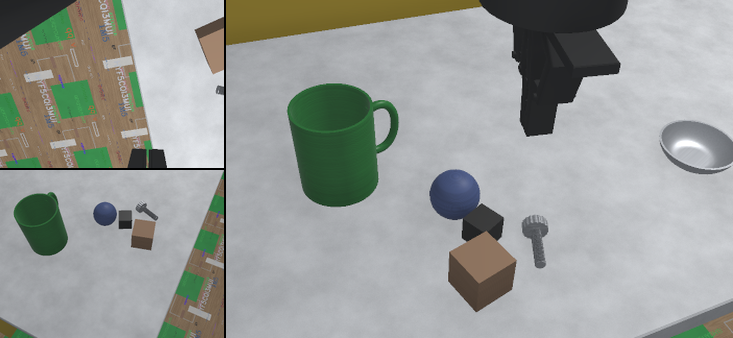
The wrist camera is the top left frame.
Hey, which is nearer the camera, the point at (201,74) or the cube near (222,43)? cube near (222,43)
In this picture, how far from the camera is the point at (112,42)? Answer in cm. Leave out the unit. 131.4
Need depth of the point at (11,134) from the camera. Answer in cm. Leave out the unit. 153.9
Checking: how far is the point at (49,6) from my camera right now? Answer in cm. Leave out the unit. 90.4
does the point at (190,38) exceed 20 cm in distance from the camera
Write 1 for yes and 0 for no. 1
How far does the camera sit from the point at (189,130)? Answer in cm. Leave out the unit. 45.4
